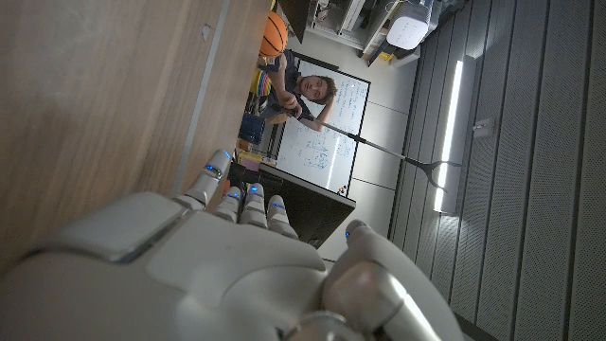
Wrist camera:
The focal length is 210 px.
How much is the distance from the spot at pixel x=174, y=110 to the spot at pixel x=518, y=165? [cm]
Around 178.2 centimeters, point to point.
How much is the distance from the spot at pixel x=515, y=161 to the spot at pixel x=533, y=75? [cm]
Around 49.8 centimeters, point to point.
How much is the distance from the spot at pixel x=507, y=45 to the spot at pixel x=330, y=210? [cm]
Around 181.2 centimeters, point to point.
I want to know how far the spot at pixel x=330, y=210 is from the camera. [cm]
Approximately 77.8 centimeters.
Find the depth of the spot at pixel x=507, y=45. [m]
It's about 1.484 meters away.
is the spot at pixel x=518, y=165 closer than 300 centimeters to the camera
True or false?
true
